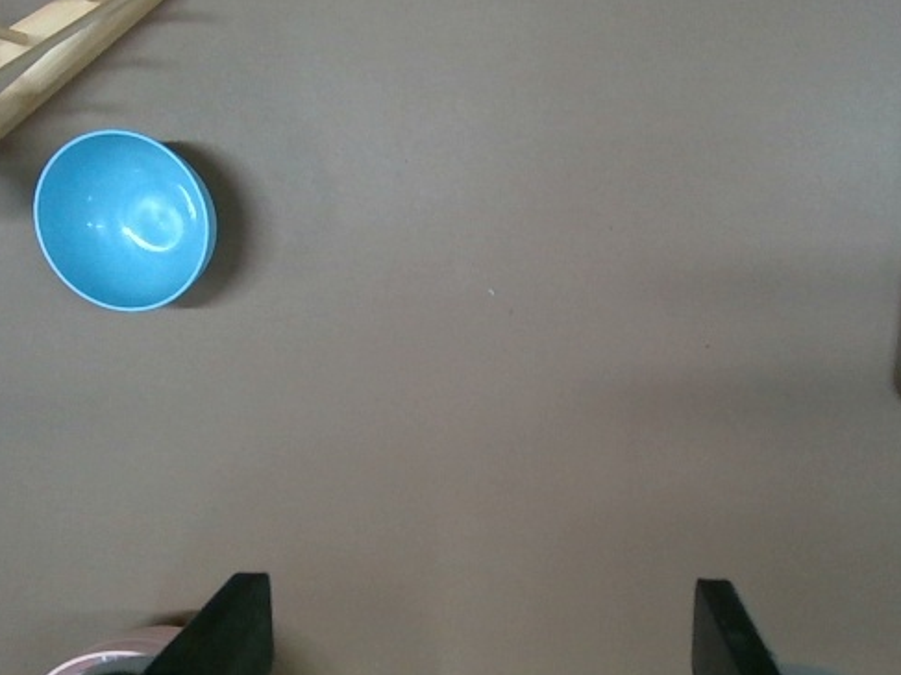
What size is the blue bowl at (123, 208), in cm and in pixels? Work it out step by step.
Real size ≈ 13.3 cm
Edges: (63, 279), (182, 160)
Size in the image = √((182 - 63)² + (279 - 160)²) = 168 px
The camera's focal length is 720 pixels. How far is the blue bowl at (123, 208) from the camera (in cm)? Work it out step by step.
Depth = focal length × real size / size in the image = 720 × 13.3 / 168 = 57.0 cm
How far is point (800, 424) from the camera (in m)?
0.607
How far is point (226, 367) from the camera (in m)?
0.610
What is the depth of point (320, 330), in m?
0.602
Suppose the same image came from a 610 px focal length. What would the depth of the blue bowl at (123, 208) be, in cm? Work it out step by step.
Depth = focal length × real size / size in the image = 610 × 13.3 / 168 = 48.3 cm
